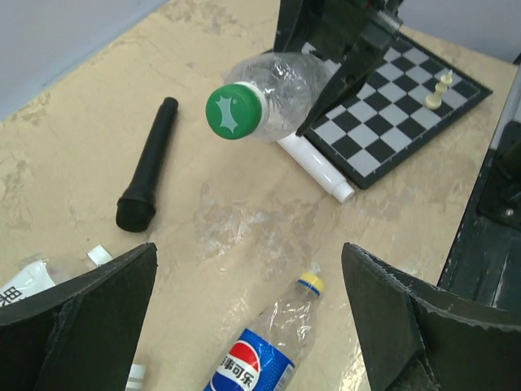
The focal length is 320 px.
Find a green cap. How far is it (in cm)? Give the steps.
Location: (234, 107)
Opposite edges: (209, 123), (259, 98)
Apparent size = √((259 − 209)² + (123 − 98)²) = 56 px
Physical size ≈ 3.0 cm
Distance from the camera = focal length × physical size ÷ apparent size = 320 × 3.0 ÷ 56 = 17.1 cm
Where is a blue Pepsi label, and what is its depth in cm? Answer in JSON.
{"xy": [254, 366], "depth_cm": 30.5}
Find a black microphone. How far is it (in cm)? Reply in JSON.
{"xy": [136, 204], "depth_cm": 39.9}
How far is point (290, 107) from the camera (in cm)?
20.7
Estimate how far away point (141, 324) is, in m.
0.129
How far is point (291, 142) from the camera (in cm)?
46.7
